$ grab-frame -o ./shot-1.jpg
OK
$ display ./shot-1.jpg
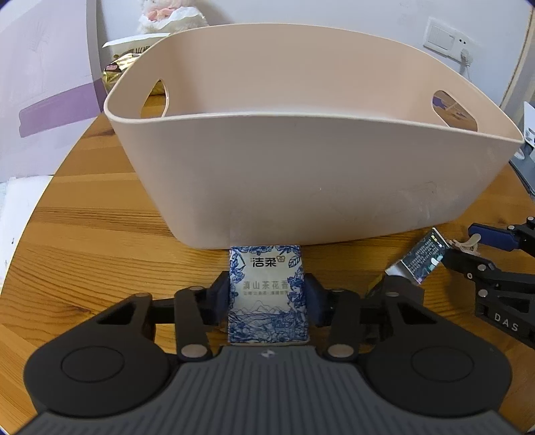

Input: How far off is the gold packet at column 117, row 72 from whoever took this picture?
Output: Roughly 30.7 cm from the viewpoint.
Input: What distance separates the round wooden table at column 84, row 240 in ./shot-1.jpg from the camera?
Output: The depth is 18.3 cm.
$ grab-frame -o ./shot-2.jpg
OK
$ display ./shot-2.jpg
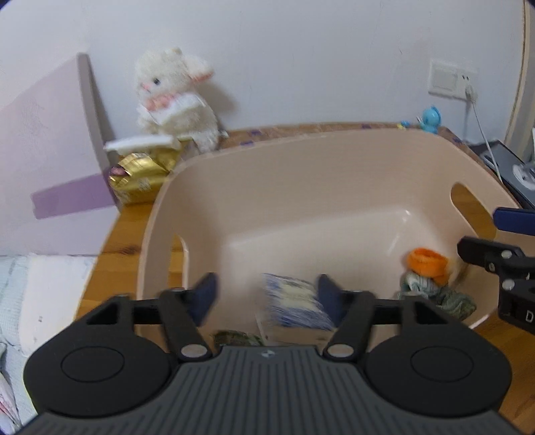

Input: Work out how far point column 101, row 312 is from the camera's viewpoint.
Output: The depth is 7.3 cm.
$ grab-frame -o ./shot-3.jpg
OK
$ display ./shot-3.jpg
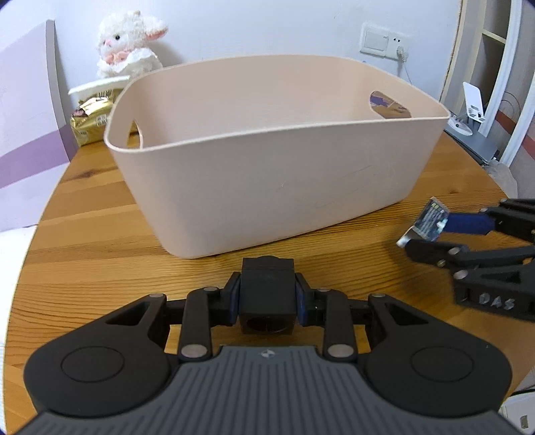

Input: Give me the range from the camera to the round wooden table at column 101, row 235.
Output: It's 22.3 cm away.
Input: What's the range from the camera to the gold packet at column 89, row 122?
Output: Around 32.7 cm.
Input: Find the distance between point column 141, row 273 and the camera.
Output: 19.7 cm from the camera.
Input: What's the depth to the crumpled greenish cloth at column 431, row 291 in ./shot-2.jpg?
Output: That's 19.2 cm.
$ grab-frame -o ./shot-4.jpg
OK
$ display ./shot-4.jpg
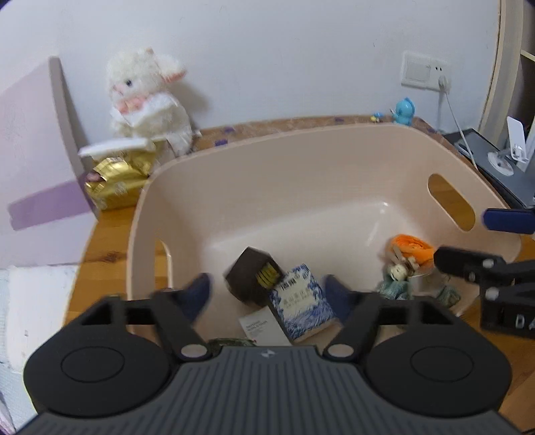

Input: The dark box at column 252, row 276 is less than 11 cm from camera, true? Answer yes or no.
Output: No
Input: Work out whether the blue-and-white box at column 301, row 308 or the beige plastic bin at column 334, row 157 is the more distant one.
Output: Farther: the beige plastic bin
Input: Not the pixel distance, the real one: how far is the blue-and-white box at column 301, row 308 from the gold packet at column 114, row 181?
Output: Estimated: 32.8 cm.
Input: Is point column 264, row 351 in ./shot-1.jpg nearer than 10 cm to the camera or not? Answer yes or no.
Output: Yes
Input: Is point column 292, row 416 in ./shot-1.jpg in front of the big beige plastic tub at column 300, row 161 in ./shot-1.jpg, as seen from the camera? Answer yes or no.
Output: Yes
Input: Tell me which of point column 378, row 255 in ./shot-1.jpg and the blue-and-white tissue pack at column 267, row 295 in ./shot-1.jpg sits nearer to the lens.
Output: Closer: the blue-and-white tissue pack at column 267, row 295 in ./shot-1.jpg
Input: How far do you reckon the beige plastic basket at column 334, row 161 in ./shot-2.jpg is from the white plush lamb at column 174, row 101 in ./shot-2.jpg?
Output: Around 30.2 cm, point to point.
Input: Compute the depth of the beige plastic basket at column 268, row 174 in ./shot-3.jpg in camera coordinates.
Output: The camera is 14.5 cm from the beige plastic basket at column 268, row 174 in ./shot-3.jpg.
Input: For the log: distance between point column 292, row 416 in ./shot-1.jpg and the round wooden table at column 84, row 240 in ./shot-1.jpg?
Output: roughly 22.6 cm
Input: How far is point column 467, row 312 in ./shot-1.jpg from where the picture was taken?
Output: 15.1 cm from the camera.
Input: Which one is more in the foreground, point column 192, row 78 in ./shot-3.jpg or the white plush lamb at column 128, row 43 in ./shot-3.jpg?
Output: point column 192, row 78 in ./shot-3.jpg
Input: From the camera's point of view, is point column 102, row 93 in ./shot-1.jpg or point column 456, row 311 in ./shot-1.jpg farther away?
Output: That would be point column 102, row 93 in ./shot-1.jpg.
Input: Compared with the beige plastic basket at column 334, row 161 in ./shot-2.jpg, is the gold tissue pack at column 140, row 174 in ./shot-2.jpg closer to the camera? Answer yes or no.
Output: No
